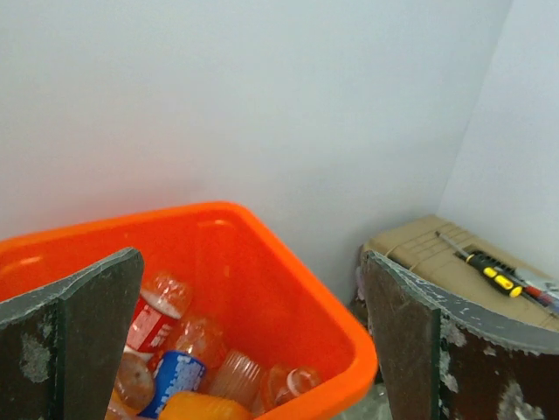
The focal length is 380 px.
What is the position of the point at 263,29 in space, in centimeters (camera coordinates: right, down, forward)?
(-2.1, -22.6, 47.2)

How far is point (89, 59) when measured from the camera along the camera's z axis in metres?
0.386

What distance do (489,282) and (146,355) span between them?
0.573m

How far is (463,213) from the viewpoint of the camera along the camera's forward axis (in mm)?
870

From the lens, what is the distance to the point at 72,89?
1.279 ft

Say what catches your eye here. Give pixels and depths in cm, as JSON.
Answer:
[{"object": "bin", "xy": [334, 349], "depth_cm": 33.7}]

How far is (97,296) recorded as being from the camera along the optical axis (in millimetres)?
108

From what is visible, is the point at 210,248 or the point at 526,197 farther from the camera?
the point at 526,197

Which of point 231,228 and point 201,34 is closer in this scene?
point 201,34

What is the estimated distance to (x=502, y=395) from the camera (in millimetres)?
62

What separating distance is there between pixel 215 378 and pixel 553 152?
0.704 m

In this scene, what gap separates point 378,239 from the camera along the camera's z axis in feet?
2.518

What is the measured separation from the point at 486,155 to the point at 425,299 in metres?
0.824

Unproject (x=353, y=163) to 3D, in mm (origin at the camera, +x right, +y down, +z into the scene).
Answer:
(131, -83, 681)

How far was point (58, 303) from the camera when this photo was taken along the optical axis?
88 millimetres

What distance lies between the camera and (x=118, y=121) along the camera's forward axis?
1.413ft

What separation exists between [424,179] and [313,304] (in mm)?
567

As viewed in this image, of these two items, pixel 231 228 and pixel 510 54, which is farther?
pixel 510 54
